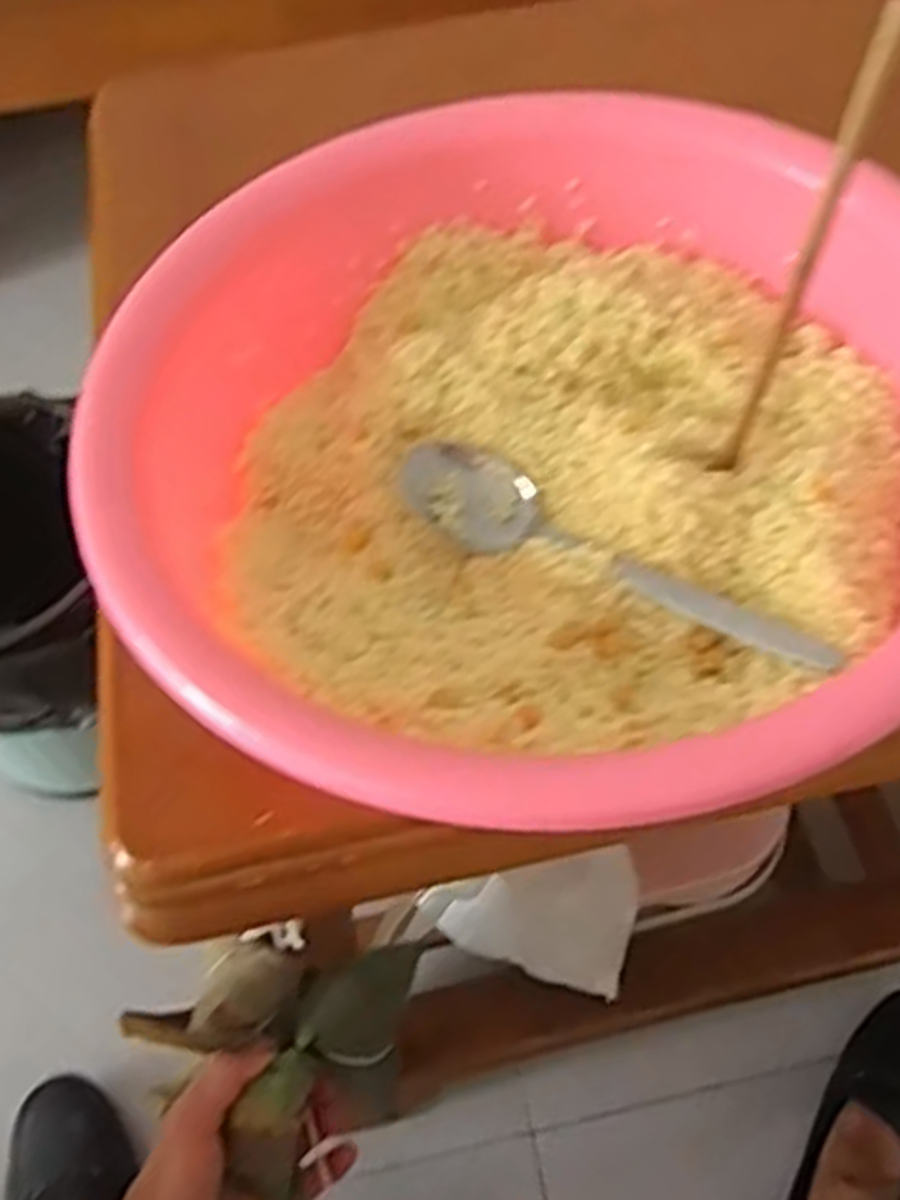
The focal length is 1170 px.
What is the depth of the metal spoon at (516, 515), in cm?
46.3
